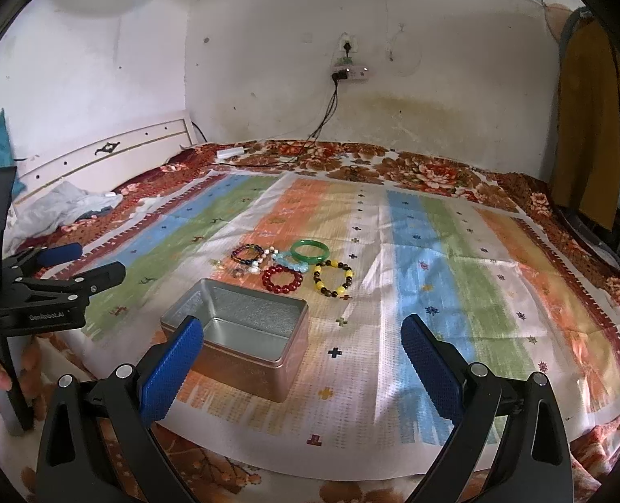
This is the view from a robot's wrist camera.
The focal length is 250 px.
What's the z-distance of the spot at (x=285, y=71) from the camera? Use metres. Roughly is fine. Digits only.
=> 1.01
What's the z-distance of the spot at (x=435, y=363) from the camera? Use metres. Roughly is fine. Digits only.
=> 0.08
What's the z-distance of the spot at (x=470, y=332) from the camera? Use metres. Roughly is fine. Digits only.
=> 0.30
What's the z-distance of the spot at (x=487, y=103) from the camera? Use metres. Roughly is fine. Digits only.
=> 0.81
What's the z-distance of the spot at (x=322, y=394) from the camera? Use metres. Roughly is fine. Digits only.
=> 0.23
